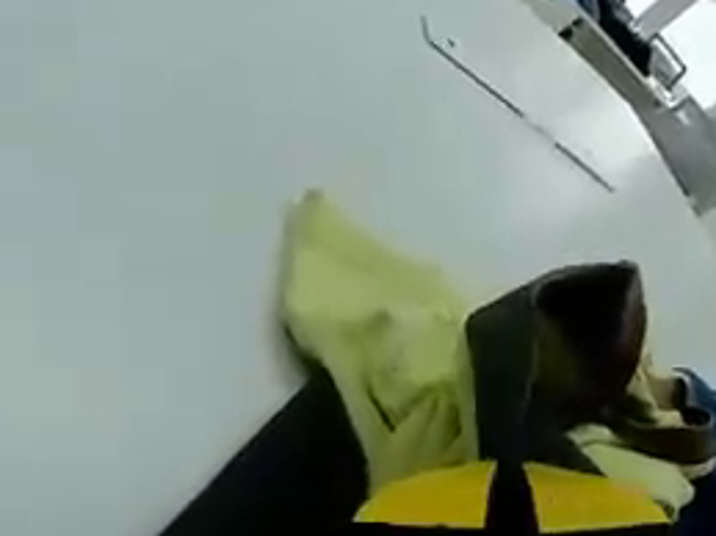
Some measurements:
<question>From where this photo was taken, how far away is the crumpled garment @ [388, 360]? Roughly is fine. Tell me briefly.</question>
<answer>The crumpled garment @ [388, 360] appears at a camera distance of 21 cm.</answer>
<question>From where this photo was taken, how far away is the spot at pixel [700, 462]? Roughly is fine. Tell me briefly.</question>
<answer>The spot at pixel [700, 462] appears at a camera distance of 23 cm.</answer>
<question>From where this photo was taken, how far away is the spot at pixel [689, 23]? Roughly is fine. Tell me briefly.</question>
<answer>The spot at pixel [689, 23] appears at a camera distance of 510 cm.</answer>
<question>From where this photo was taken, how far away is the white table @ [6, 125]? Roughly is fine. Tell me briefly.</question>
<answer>The white table @ [6, 125] appears at a camera distance of 16 cm.</answer>
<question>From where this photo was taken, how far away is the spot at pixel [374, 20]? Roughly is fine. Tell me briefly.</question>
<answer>The spot at pixel [374, 20] appears at a camera distance of 42 cm.</answer>
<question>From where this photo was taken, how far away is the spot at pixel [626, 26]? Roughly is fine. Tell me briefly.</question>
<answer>The spot at pixel [626, 26] appears at a camera distance of 251 cm.</answer>
